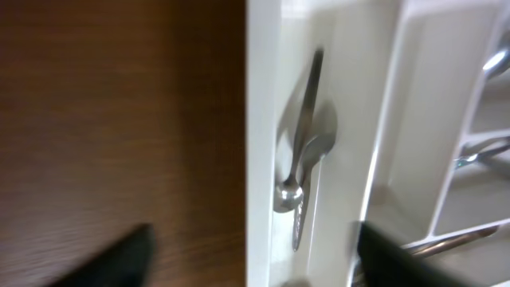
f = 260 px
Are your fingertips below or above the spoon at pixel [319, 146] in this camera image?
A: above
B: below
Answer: B
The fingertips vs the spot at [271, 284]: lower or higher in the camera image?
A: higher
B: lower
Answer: A
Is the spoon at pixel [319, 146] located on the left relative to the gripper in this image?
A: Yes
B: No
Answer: B
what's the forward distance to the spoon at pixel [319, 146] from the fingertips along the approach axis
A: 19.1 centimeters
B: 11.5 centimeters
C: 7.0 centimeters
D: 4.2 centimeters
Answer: B
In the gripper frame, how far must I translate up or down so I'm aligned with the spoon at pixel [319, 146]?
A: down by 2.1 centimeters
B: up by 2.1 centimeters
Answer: A
